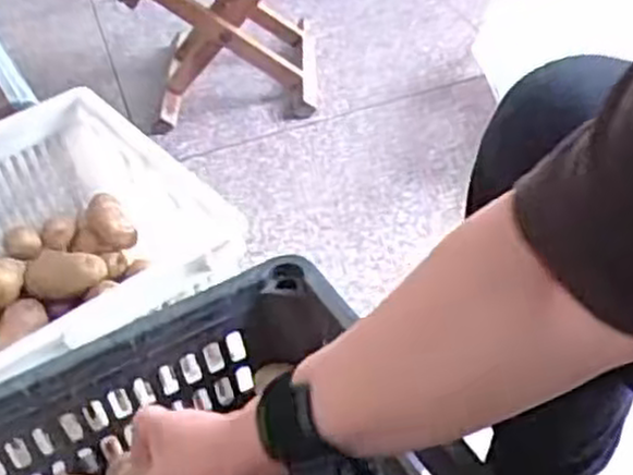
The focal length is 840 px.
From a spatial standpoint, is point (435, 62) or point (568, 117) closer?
point (568, 117)

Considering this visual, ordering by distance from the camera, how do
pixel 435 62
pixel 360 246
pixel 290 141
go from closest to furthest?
pixel 360 246 → pixel 290 141 → pixel 435 62

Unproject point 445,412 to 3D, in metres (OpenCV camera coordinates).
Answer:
(0.061, 0.083, 0.394)

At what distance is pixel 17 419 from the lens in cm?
56.6

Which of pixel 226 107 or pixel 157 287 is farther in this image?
pixel 226 107

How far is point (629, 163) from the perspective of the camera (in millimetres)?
306

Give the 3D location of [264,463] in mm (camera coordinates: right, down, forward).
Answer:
(-28, 122, 455)

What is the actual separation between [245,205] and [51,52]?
95.0 cm

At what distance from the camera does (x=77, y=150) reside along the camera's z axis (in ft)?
3.123

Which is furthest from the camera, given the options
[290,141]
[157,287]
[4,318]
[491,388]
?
[290,141]

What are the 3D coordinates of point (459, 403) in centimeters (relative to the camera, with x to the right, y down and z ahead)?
(6.7, 7.7, 38.9)

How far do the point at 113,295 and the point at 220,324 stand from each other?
0.101 m

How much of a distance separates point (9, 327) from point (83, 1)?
1191mm

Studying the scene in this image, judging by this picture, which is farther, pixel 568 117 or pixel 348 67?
pixel 348 67

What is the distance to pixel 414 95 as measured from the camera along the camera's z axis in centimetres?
139.2

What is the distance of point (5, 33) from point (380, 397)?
1773 mm

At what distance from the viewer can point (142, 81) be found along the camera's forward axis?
1.624m

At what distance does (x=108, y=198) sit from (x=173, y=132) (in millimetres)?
430

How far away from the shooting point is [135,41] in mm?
1744

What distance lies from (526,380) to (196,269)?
1.271ft

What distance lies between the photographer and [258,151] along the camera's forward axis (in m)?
1.319

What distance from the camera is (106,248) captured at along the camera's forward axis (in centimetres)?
96.2

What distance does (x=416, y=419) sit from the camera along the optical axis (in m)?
0.399
